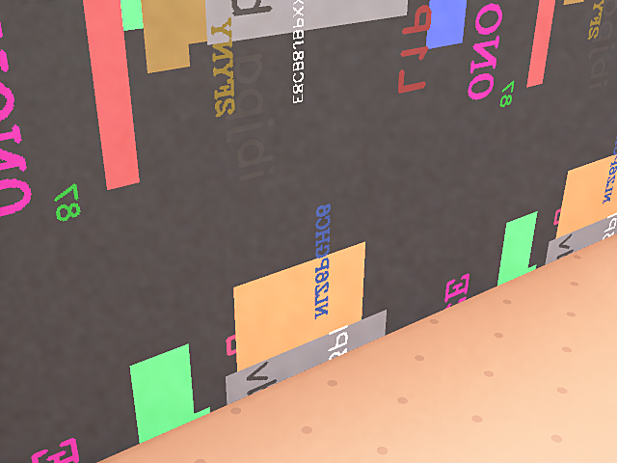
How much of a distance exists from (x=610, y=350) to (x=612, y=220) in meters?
0.074

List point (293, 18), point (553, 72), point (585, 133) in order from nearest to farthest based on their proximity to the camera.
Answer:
point (293, 18), point (553, 72), point (585, 133)

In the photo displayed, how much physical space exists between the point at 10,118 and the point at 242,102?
1.90 inches

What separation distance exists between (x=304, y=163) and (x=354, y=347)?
0.064 metres

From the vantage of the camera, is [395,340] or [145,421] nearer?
[145,421]

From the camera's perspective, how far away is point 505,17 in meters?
0.198

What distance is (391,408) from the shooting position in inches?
7.61

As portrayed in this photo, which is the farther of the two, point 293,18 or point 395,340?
point 395,340

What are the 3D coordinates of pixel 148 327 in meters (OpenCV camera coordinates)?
(-0.036, 0.022, 0.168)

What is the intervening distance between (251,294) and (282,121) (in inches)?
1.73

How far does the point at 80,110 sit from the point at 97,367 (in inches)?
2.30

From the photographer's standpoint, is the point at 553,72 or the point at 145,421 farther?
the point at 553,72

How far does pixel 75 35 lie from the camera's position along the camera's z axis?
134 mm

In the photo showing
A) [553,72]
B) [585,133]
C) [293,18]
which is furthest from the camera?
[585,133]

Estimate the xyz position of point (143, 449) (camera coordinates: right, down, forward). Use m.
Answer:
(-0.040, 0.053, 0.180)

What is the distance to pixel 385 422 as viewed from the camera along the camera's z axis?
18.9cm

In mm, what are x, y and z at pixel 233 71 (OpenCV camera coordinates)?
(-16, -33, 156)

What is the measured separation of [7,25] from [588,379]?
0.552ft

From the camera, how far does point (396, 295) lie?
21.7cm

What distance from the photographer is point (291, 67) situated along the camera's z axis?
164mm

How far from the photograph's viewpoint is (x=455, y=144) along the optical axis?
206 millimetres

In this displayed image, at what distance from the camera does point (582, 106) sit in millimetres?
235

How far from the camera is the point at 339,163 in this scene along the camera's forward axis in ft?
0.601
